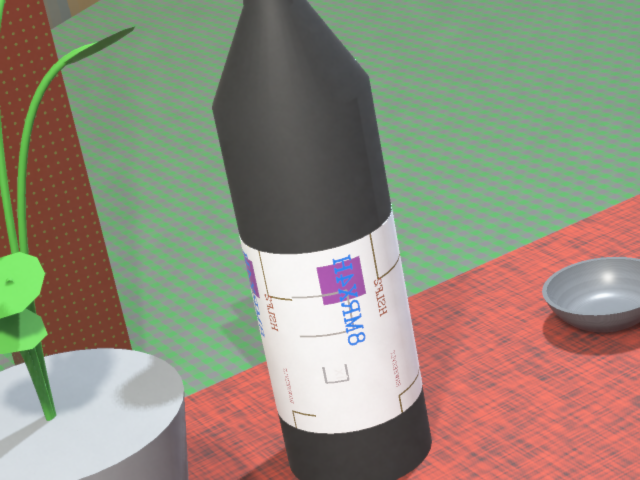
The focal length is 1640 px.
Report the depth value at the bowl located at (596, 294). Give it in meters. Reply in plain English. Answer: In this image, the depth of the bowl located at (596, 294) is roughly 1.11 metres.
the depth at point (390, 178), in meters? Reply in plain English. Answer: Seen from the camera, point (390, 178) lies at a depth of 3.41 metres.
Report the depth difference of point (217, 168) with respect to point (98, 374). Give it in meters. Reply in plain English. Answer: The distance from the camera to point (217, 168) minus the distance to point (98, 374) comes out to 2.76 metres.
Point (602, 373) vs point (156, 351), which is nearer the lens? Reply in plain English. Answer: Of point (602, 373) and point (156, 351), the camera is closer to point (602, 373).
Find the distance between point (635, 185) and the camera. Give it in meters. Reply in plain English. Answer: From the viewpoint of this photo, point (635, 185) is 3.16 metres away.
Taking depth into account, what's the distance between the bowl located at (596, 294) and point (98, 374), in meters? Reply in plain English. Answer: Between the bowl located at (596, 294) and point (98, 374), the distance is 0.39 metres.
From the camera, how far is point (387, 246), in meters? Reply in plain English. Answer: From the viewpoint of this photo, point (387, 246) is 0.91 metres away.
